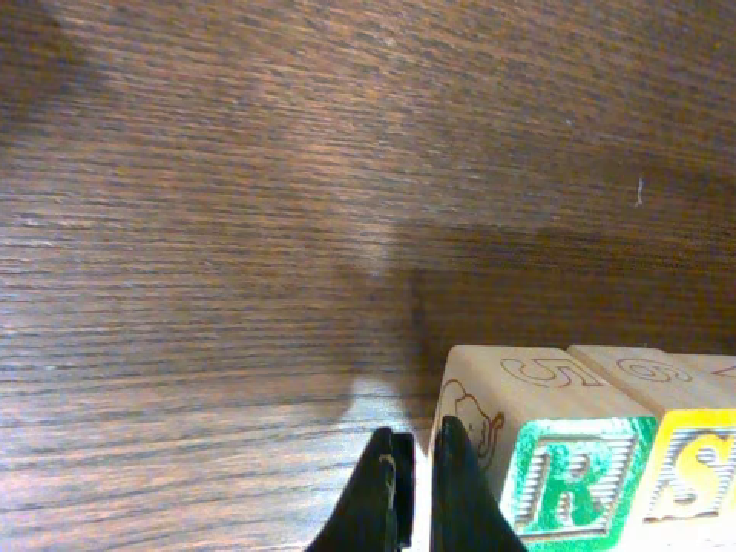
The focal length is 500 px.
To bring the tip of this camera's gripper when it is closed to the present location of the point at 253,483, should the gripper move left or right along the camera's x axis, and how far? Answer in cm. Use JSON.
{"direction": "left", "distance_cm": 3.0}

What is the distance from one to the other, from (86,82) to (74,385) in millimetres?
52

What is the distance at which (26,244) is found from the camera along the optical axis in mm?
85

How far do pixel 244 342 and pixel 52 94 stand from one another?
0.05 m

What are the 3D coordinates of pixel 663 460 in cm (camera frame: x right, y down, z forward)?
(5.8, 3.6, 9.3)

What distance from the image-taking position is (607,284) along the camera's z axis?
0.377 ft

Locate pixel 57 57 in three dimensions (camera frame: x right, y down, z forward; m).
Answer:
(-0.047, -0.033, 0.079)

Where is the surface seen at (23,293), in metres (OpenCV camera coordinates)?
(-0.057, 0.003, 0.086)

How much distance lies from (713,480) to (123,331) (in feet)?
0.40

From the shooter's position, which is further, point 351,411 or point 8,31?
point 351,411

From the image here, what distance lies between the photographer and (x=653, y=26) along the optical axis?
0.330ft

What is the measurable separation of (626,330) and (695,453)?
0.03 meters

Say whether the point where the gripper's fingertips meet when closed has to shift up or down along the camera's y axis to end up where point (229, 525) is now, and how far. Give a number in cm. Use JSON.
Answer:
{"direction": "down", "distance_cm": 1.9}

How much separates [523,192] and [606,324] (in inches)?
1.64

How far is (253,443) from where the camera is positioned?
0.10 metres

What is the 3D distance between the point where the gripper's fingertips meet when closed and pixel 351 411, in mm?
16

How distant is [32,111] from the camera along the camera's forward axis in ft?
0.26

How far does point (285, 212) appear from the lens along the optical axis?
3.66 inches

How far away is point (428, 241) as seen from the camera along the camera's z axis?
0.10m

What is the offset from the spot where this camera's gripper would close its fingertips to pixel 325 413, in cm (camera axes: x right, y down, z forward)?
(-1.5, -0.5, 1.1)

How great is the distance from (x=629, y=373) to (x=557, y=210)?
39 millimetres

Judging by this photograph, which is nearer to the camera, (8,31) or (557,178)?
(8,31)

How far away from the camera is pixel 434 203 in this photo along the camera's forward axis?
0.10 m

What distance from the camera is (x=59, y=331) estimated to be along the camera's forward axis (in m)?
0.09

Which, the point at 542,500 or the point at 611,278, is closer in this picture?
the point at 542,500
